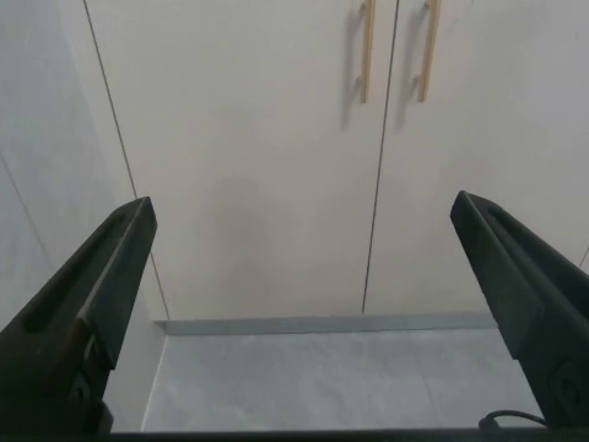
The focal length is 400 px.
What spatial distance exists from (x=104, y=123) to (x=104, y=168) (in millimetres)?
72

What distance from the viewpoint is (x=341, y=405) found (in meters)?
0.778

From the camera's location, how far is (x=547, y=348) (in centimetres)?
8.4

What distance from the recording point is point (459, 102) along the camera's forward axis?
59.0 cm

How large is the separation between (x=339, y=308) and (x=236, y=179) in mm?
348

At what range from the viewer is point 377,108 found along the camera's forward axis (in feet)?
1.928

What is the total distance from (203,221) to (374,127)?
12.48 inches

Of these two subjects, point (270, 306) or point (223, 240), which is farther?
point (270, 306)

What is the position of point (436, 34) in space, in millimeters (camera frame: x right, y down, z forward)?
(179, -236, 515)

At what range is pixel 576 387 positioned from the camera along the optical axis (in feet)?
0.251

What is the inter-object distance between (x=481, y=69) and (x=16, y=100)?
588 millimetres

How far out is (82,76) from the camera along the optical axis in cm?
54.0

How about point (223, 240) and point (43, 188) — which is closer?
point (43, 188)

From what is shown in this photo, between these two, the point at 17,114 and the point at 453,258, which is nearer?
the point at 17,114

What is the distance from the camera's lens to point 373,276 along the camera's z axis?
769mm

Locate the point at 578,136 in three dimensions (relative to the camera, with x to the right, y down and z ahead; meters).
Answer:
(0.438, -0.130, 0.633)

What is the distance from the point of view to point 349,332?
0.890 meters

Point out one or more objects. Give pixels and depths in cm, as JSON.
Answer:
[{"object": "double cabinet doors", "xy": [388, 146], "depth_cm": 62.2}]
